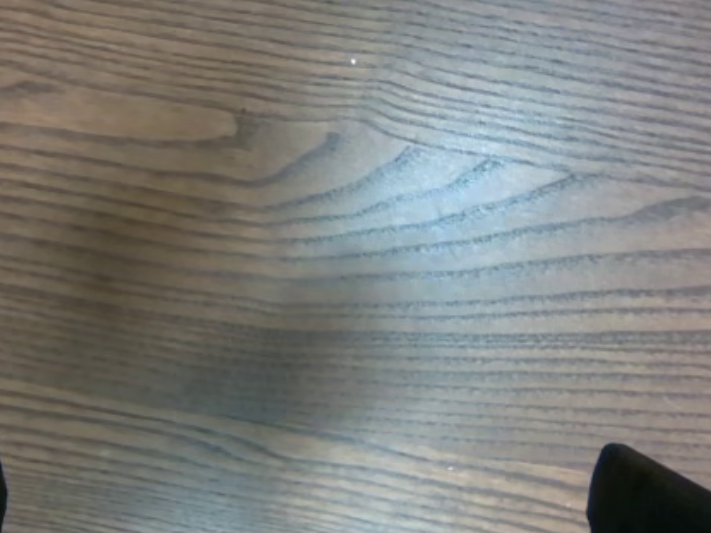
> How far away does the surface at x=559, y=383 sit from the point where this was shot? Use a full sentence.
In this image, the depth of the surface at x=559, y=383 is roughly 23.9 cm.
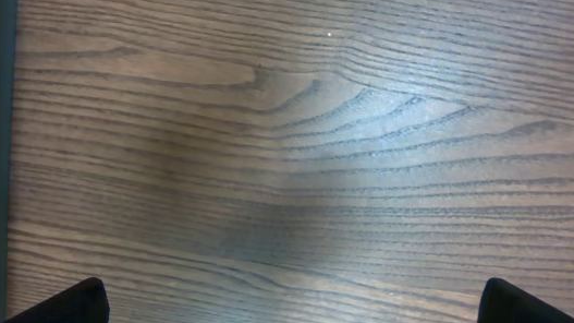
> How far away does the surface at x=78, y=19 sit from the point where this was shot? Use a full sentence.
In this image, the depth of the surface at x=78, y=19 is roughly 21.7 cm.
